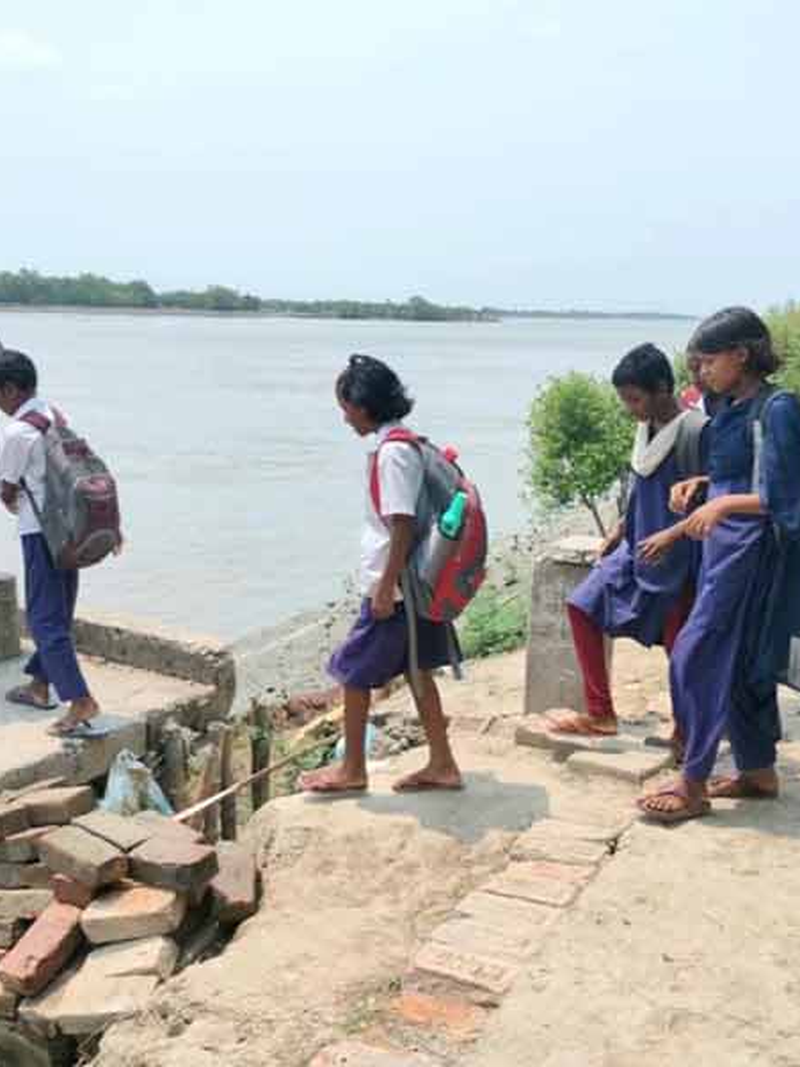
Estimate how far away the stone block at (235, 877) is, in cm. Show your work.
Endpoints: (235, 842), (235, 924)
Real size ≈ 26.5 cm
Size in pixels = 924 − 842 = 82 px
Focal length ≈ 1230 px
Depth = focal length × real size / size in pixels = 1230 × 26.5 / 82 = 397.5 cm
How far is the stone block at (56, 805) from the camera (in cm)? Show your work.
Endpoints: (18, 802), (93, 790)
Real size ≈ 29.6 cm
Size in pixels = √((93 − 18)² + (802 − 790)²) = 76 px
Depth = focal length × real size / size in pixels = 1230 × 29.6 / 76 = 479.1 cm
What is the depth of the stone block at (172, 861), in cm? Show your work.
Endpoints: (128, 861), (218, 861)
Real size ≈ 28.8 cm
Size in pixels = 218 − 128 = 90 px
Depth = focal length × real size / size in pixels = 1230 × 28.8 / 90 = 393.6 cm
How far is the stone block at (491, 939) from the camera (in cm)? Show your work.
Endpoints: (434, 930), (535, 947)
Real size ≈ 28.1 cm
Size in pixels = √((535 − 434)² + (947 − 930)²) = 102 px
Depth = focal length × real size / size in pixels = 1230 × 28.1 / 102 = 338.9 cm
